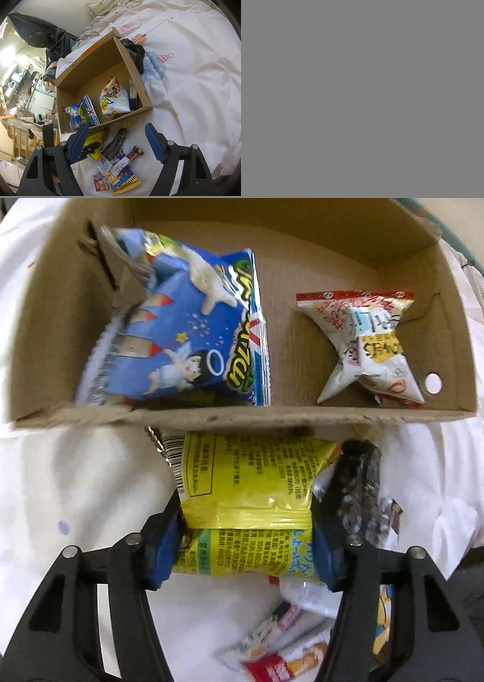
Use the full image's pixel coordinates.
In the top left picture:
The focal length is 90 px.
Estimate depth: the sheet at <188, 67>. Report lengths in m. 0.169 m
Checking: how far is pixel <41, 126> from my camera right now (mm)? 1114 mm
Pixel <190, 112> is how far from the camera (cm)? 14.3 cm
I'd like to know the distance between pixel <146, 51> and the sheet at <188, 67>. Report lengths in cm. 15.6 cm
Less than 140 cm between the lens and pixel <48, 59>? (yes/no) yes
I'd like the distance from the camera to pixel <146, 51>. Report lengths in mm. 276 mm
